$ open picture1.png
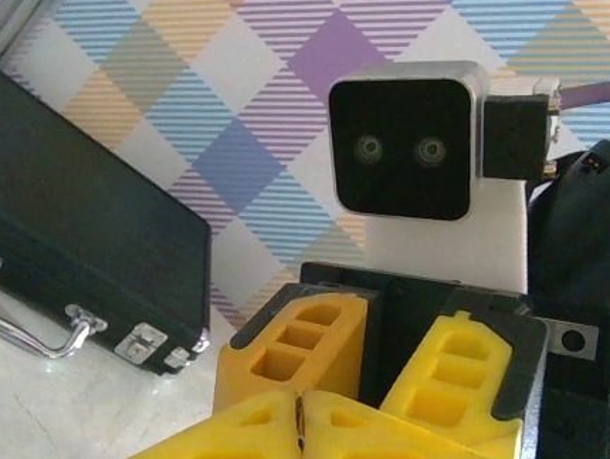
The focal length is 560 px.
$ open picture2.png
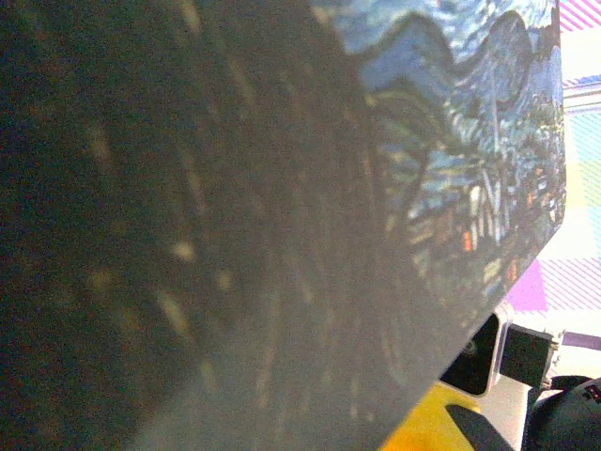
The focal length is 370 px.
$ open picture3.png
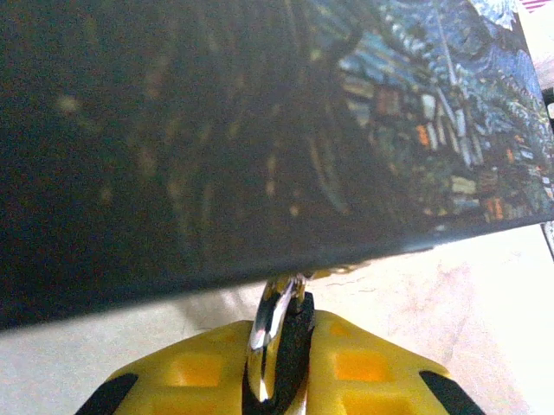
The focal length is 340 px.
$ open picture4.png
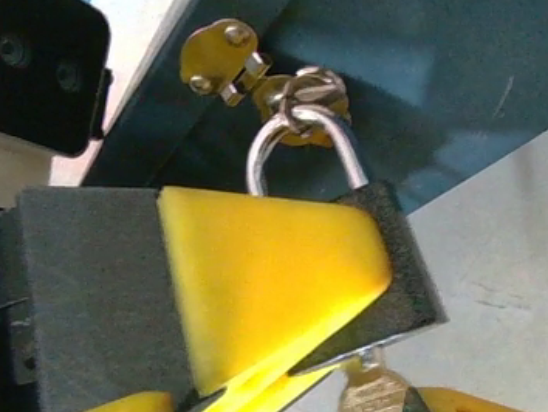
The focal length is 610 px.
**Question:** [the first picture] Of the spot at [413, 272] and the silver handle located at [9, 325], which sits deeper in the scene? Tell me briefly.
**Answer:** The silver handle located at [9, 325].

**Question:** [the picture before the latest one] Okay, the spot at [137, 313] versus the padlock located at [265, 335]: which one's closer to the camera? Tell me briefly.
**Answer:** Looks like the padlock located at [265, 335].

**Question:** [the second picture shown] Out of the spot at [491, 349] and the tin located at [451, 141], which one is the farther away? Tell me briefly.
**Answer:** The spot at [491, 349] is further.

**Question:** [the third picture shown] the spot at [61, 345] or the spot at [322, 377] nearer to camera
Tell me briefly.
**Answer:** The nearer one is the spot at [322, 377].

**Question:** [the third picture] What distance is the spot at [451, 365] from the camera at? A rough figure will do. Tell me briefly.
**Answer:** I'd say 0.17 metres.

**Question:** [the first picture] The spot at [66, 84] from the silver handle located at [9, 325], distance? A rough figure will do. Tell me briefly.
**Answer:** Around 0.41 metres, point to point.

